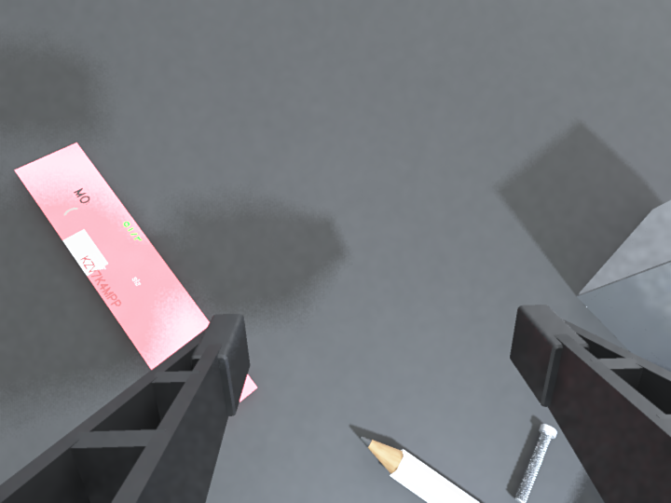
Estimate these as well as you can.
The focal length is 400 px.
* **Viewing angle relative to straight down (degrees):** 25 degrees
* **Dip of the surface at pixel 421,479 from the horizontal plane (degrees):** 0 degrees
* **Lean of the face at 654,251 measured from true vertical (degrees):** 0 degrees
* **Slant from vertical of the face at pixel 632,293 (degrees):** 0 degrees
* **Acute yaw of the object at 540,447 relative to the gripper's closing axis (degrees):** 53 degrees
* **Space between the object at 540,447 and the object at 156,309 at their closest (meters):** 0.108 metres
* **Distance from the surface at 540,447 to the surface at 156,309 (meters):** 0.162 metres
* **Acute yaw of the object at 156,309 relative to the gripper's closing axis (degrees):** 51 degrees
